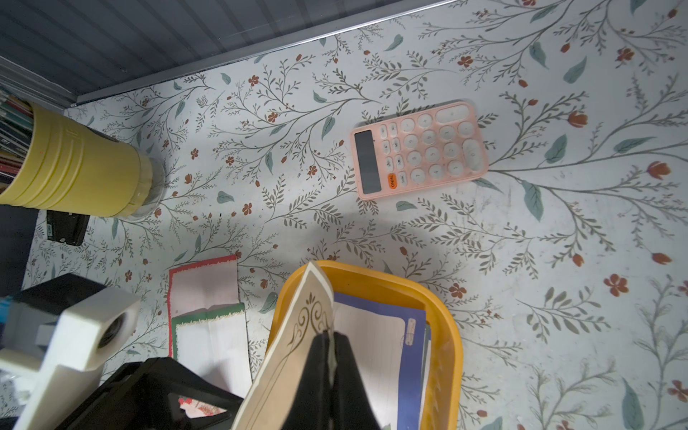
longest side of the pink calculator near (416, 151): 14 centimeters
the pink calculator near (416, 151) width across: 9 centimeters
